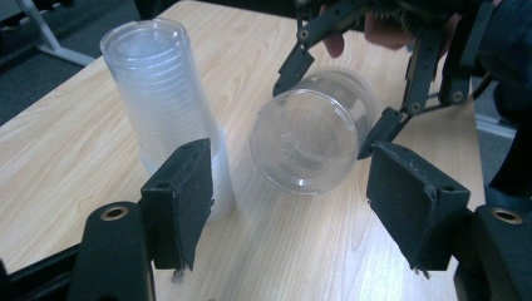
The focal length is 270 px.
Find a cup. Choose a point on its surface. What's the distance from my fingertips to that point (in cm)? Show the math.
Where the fingertips would meet: pixel (289, 168), depth: about 11.4 cm
Cup: pixel (148, 58), depth: about 14.8 cm
Forward = object depth - fingertip depth = 14.8 - 11.4 = 3.4 cm
Right of the fingertips: about -7.4 cm
Down from the fingertips: about -5.8 cm
Straight-line distance = sqrt(forward^2 + right^2 + down^2) = sqrt(3.4^2 + (-7.4)^2 + (-5.8)^2) = 10.0 cm
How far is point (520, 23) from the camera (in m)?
0.21
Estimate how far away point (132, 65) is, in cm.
15.0
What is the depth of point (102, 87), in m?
0.42
